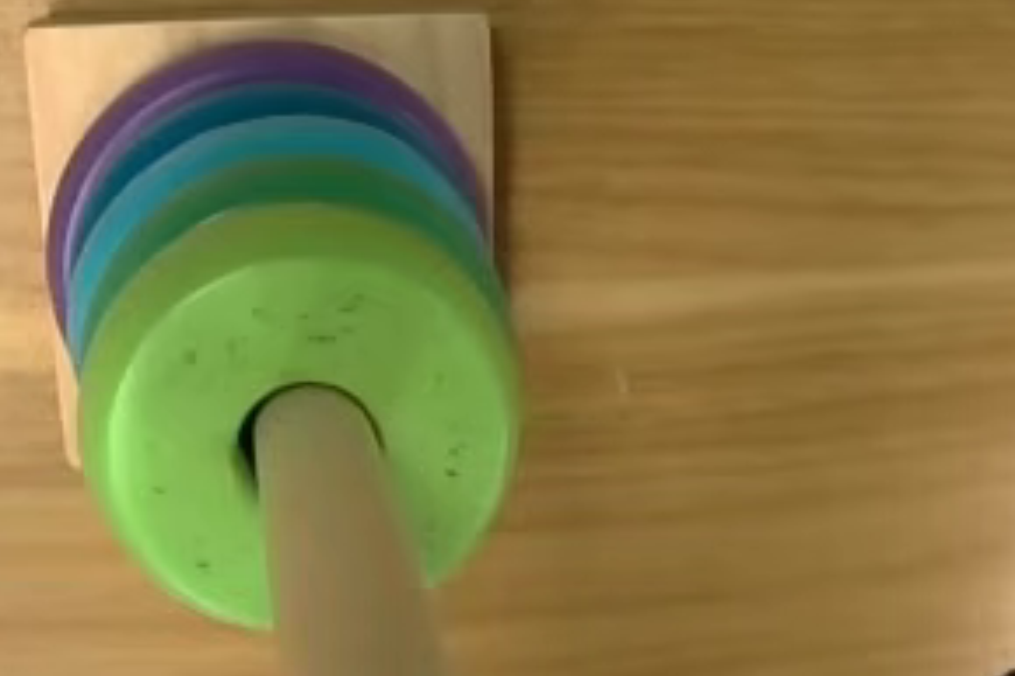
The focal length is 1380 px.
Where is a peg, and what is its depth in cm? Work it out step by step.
Location: (358, 628)
Edge pixels: (279, 640), (432, 619)
Apparent span = sqrt((432 - 279)**2 + (640 - 619)**2) = 154 px
Physical span ~ 1.3 cm
Distance = focal length * physical span / apparent span = 1380 * 1.3 / 154 = 11.6 cm
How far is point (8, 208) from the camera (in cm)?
26.5
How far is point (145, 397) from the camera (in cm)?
15.5
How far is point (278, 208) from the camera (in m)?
0.165
